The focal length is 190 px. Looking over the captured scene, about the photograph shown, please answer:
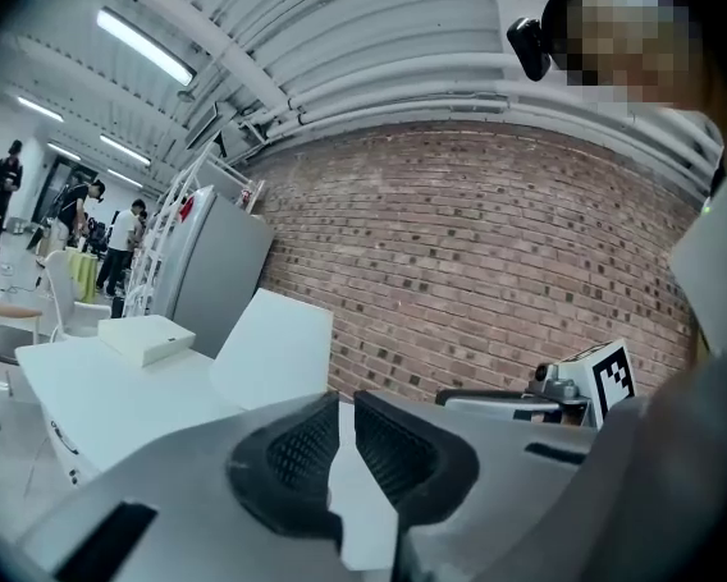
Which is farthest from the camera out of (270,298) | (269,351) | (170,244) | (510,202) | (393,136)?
(393,136)

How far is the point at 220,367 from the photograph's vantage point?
256mm

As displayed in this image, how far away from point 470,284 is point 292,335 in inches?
31.99

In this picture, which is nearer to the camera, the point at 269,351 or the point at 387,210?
the point at 269,351

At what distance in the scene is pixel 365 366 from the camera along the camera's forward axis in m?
0.913

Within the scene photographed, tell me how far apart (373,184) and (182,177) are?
2.014 m

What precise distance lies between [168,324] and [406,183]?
1451mm

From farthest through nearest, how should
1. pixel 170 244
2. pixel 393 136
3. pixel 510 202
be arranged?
1. pixel 393 136
2. pixel 170 244
3. pixel 510 202

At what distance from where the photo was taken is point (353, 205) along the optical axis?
3.895 ft

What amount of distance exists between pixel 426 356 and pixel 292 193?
1.573 m

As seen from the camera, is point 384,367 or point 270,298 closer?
point 270,298

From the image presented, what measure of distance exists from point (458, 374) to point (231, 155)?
3.404 metres

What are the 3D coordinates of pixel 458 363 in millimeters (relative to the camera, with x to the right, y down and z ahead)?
(415, 310, 765)

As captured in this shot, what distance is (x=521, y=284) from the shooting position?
29.01 inches

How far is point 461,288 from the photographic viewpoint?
83.8cm

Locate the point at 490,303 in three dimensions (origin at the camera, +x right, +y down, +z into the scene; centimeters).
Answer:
(55.8, 5.2, 77.4)

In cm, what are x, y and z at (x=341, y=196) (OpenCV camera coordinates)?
(-14.6, -65.4, 125.3)

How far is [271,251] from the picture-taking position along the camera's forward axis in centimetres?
139.3

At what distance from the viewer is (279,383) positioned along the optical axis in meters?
0.252

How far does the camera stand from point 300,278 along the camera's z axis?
120.7 centimetres

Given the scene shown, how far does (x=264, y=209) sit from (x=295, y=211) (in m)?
0.467

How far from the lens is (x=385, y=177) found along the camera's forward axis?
3.770ft

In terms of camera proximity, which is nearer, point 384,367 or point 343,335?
point 384,367
